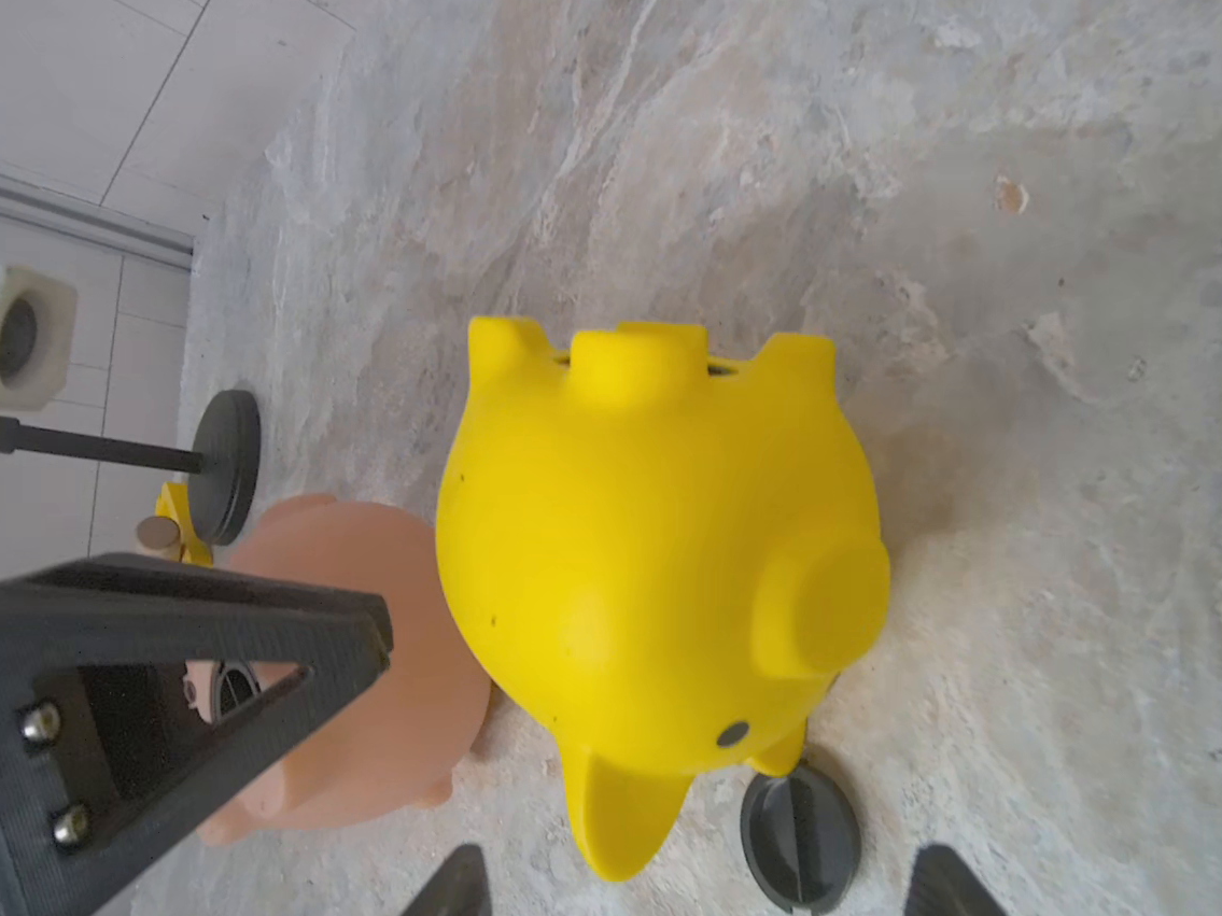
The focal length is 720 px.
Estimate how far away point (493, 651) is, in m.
0.154
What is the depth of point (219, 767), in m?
0.169
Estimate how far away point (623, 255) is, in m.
0.294
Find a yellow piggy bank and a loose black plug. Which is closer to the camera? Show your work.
Yellow piggy bank: at (659, 563), depth ≈ 13.5 cm
Loose black plug: at (803, 842), depth ≈ 20.2 cm
Comparison: 13.5 < 20.2
Closer to the camera: yellow piggy bank
